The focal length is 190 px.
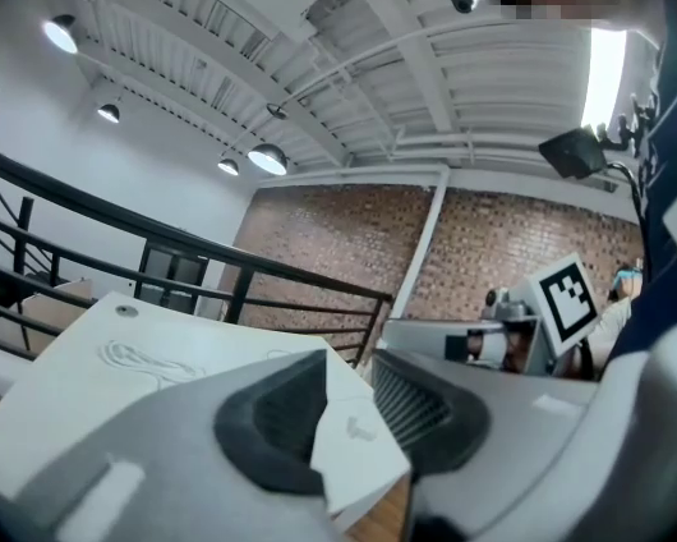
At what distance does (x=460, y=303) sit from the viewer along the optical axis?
157.8cm

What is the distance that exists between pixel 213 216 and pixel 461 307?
5.670m

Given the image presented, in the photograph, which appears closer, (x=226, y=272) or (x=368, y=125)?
(x=368, y=125)

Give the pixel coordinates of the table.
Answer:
(77,379)

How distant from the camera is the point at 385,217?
2293 mm

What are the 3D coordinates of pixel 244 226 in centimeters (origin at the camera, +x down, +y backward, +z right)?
(-119.5, -492.0, -260.4)

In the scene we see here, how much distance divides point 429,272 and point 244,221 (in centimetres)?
499.7

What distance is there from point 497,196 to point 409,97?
4.365 feet

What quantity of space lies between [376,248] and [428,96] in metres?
1.653

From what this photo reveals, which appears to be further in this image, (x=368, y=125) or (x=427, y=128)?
(x=368, y=125)

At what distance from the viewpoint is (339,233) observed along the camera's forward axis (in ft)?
8.857

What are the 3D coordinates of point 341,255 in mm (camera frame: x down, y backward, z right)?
(-215, -2584, 44)

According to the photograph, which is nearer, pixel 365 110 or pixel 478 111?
pixel 478 111

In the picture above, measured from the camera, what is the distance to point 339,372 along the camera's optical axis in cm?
59.6

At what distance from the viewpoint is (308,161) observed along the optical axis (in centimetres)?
373.9

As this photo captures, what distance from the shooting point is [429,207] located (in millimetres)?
1948

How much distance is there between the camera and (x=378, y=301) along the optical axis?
6.232 feet

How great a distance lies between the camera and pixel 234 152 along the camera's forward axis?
428.5 centimetres
